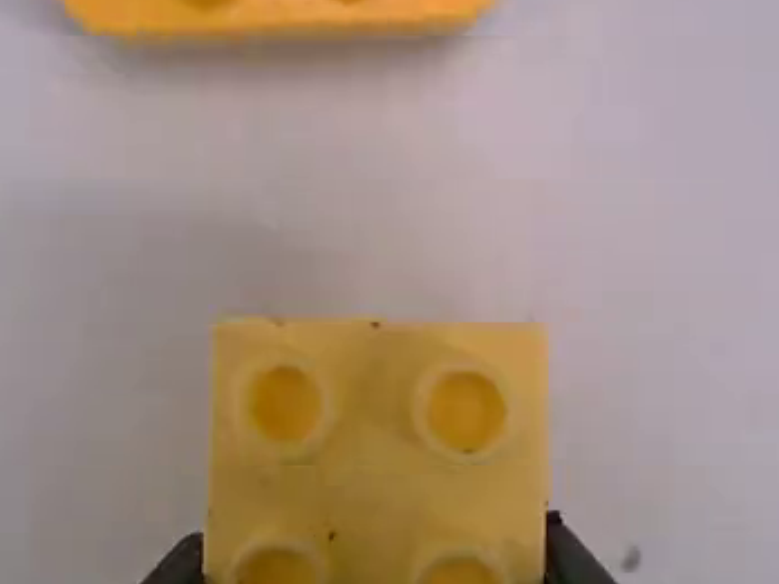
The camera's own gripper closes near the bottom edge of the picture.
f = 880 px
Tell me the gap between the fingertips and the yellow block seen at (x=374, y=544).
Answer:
1.4 centimeters
